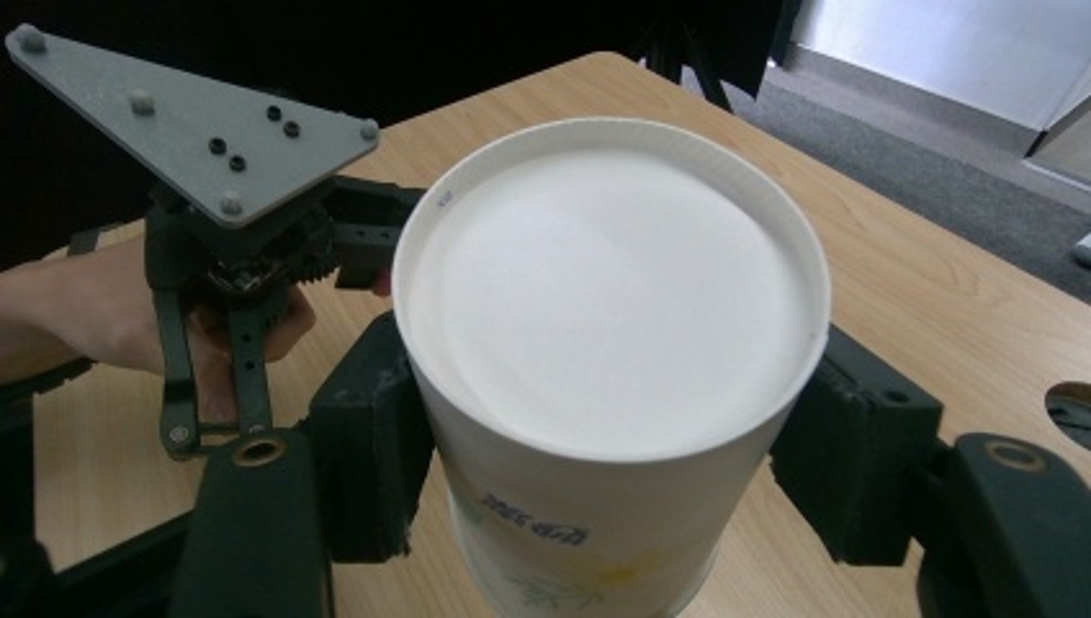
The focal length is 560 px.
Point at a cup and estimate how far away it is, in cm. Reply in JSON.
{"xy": [611, 276], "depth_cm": 7.5}
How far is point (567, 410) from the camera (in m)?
0.064
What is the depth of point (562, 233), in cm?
8.0
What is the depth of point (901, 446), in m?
0.069
